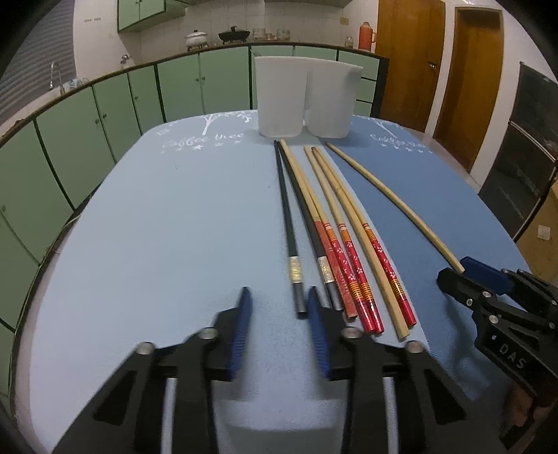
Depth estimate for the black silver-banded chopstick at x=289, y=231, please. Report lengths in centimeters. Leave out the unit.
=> 16.1
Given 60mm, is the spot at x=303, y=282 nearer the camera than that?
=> No
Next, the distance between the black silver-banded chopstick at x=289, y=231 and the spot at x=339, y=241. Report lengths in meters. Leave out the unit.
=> 0.039
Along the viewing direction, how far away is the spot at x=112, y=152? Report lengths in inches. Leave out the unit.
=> 43.8
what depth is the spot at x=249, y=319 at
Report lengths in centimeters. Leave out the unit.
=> 11.6
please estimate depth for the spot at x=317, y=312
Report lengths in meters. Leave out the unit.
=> 0.097
